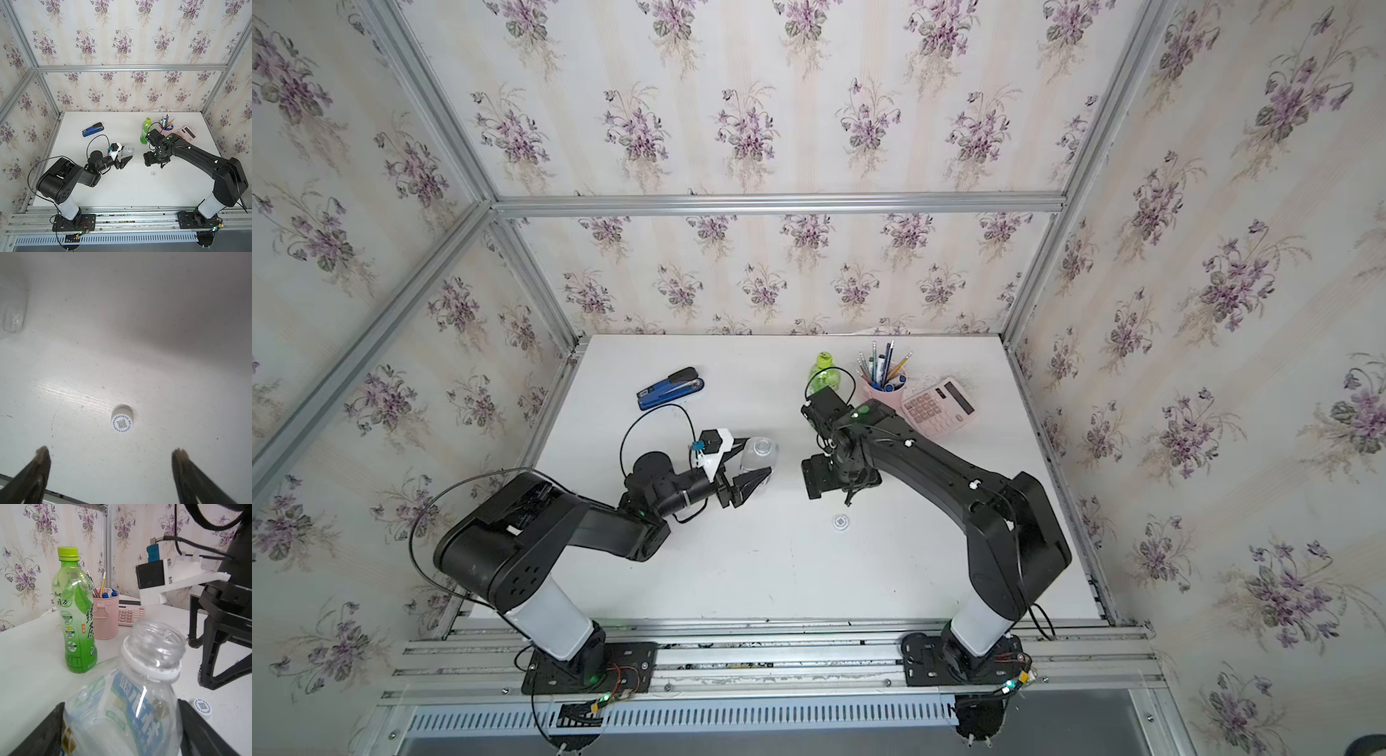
Could you check if point (63,265) is closer to the camera than 24 cm? yep
Could you check if point (109,493) is closer to the camera than 33 cm? yep
Could you check if the white cap at (122,422) is closer to the camera than 30 cm? yep
Could you check if point (201,408) is closer to the camera than 10 cm? nope
Could you check if point (52,318) is closer to the camera than 9 cm? nope
